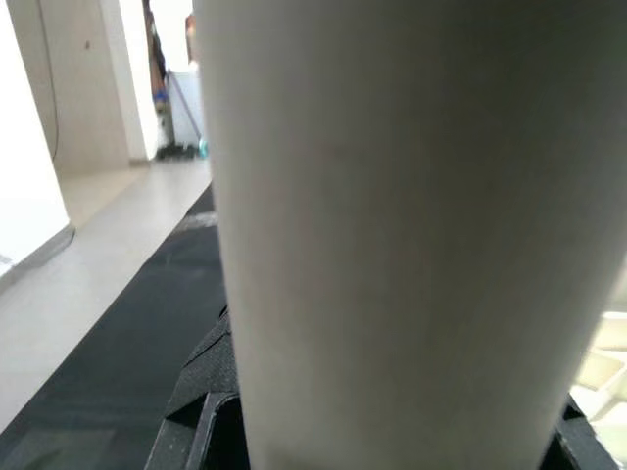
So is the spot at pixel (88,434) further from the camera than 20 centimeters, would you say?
yes

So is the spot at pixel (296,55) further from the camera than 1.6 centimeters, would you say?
yes

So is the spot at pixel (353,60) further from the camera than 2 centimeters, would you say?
yes

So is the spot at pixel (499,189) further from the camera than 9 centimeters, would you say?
no

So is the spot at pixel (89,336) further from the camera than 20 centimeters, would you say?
yes

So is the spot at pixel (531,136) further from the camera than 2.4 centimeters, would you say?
yes

